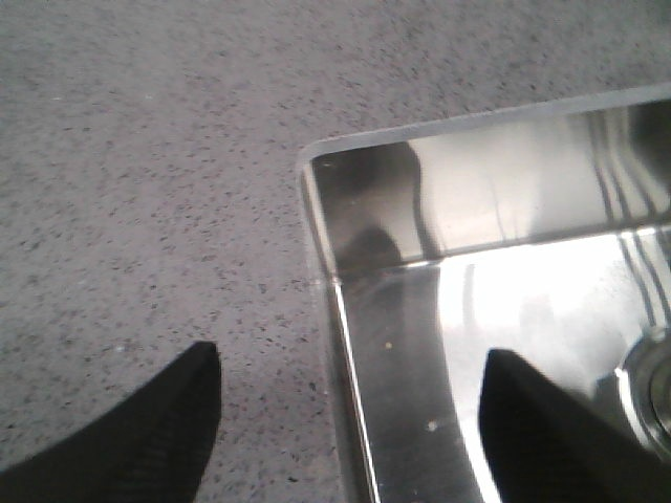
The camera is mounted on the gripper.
Question for the scene: gripper goes 430 millimetres ahead in its facing direction — is the round drain at column 644, row 372 still beyond it? Return a boolean.
Answer:
False
To get the tool pointing straight at the round drain at column 644, row 372, which way do I go and by how much?
Answer:
Right 278 millimetres / down 205 millimetres
